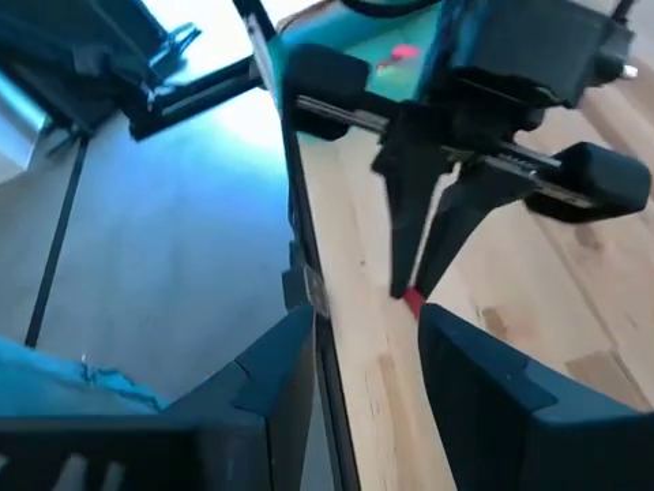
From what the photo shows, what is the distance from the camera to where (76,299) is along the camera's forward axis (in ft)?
6.452

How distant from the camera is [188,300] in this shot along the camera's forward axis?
1724 mm

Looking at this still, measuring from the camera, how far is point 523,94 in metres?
0.187

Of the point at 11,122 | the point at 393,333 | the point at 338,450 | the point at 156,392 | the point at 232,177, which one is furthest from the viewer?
the point at 11,122

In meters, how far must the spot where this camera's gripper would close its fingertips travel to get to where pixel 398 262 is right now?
0.111

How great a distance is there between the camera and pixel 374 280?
17.52 inches

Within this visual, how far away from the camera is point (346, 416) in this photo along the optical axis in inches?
15.18

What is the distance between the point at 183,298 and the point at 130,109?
1131mm

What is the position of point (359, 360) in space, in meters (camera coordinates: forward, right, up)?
(0.406, 0.029, -0.106)

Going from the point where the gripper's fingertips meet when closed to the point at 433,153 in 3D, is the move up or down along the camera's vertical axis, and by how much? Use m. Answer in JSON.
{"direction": "up", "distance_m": 0.063}

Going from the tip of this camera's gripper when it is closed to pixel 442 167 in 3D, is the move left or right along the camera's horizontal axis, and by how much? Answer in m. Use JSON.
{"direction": "right", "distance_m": 0.044}

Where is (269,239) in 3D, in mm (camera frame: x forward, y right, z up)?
(1740, -226, 24)

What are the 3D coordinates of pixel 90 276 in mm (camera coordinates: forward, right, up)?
(2017, -1080, -140)

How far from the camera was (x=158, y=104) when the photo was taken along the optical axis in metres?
0.756

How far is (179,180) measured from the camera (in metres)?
2.148

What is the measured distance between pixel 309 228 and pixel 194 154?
187.2cm

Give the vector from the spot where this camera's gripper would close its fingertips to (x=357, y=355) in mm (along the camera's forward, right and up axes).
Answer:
(300, 17, -82)

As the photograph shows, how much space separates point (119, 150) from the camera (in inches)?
98.42

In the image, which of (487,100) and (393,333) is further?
(393,333)

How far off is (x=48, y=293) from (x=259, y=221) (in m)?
1.105

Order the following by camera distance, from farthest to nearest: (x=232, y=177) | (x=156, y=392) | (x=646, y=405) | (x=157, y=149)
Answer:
(x=157, y=149), (x=232, y=177), (x=156, y=392), (x=646, y=405)

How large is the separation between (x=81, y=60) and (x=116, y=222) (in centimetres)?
168.5

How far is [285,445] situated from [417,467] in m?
0.318

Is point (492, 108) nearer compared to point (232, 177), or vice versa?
point (492, 108)

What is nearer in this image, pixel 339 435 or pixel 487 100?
pixel 487 100

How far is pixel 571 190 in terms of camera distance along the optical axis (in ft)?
0.698

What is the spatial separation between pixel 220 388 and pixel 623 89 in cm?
55.0
